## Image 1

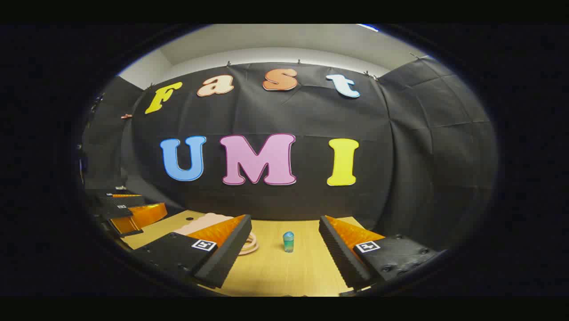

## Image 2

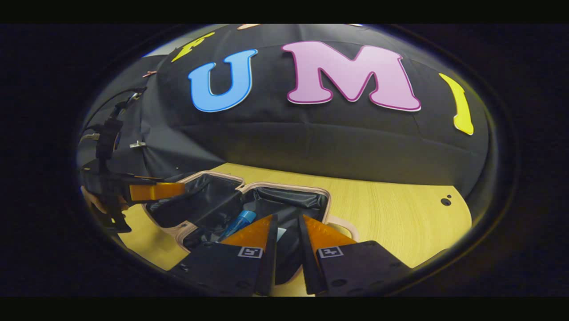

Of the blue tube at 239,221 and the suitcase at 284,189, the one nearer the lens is the blue tube.
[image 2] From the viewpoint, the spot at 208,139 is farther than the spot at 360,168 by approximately 5 in.
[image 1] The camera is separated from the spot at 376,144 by 28 in.
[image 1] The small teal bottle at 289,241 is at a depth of 17 in.
